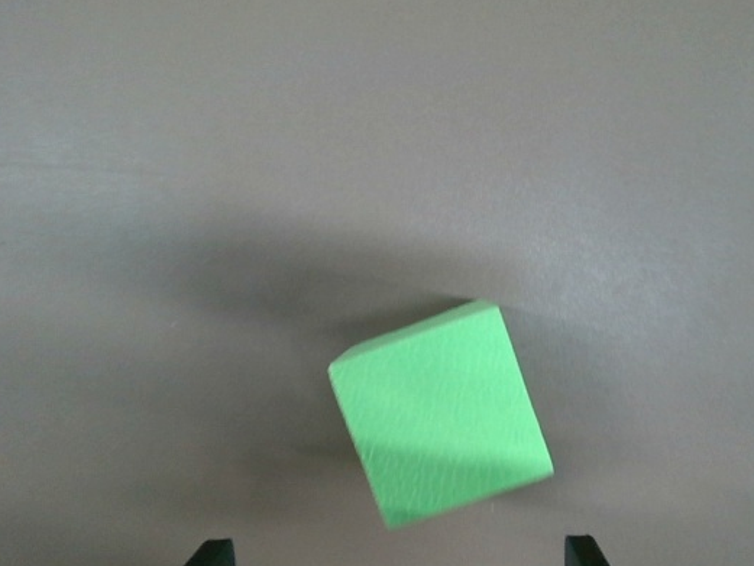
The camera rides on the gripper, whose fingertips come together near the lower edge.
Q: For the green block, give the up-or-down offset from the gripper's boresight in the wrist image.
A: Up by 4.0 cm.
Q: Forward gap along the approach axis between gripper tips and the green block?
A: About 2.7 cm.
